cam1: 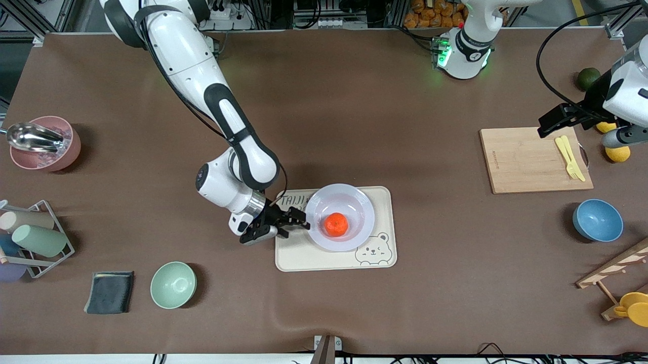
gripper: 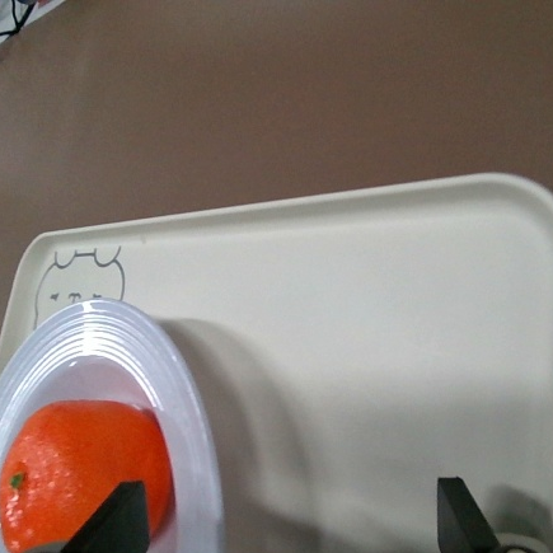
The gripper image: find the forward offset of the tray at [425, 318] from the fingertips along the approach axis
Still 1.9 centimetres.

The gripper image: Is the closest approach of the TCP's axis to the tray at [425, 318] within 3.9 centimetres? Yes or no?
No.

